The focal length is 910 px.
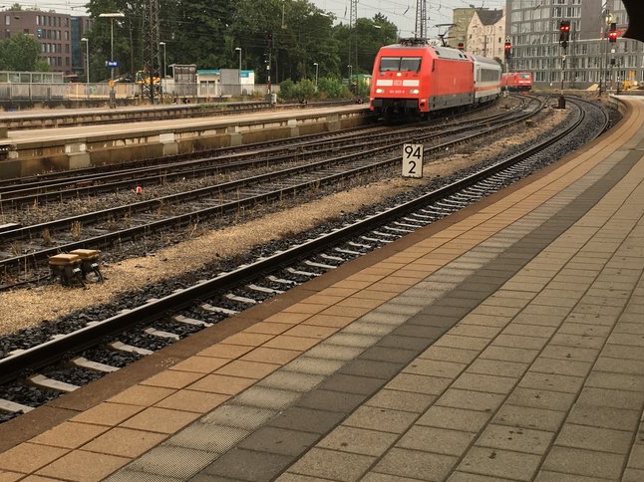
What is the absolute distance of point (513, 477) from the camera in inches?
164

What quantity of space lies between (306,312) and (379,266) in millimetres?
2044

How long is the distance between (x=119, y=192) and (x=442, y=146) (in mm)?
11771

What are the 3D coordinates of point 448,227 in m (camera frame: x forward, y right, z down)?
(11.77, 1.60, -0.18)

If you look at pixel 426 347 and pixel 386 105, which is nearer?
pixel 426 347

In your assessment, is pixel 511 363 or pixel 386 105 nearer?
pixel 511 363

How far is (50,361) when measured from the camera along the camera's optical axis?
20.2ft

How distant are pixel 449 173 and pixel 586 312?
12.5 m

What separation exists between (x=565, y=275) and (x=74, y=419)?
5.34m

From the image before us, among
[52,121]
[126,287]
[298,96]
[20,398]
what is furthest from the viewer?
[298,96]

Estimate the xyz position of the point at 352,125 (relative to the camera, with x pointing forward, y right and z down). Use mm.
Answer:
(35873, 1184, -4557)

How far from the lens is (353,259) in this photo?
10124 mm

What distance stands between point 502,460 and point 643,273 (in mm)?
5000

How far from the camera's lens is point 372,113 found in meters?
37.5

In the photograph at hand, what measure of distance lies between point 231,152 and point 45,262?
13586mm

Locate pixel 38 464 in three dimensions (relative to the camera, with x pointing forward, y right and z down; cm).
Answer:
(424, -133, 105)

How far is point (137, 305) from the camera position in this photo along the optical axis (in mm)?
8073

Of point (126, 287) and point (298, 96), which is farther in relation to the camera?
point (298, 96)

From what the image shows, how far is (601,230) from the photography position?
11.4 meters

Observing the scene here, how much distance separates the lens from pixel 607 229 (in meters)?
11.5

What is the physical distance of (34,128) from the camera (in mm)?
30035

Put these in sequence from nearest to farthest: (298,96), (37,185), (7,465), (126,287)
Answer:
(7,465)
(126,287)
(37,185)
(298,96)

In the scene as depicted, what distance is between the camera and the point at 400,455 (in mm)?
4394
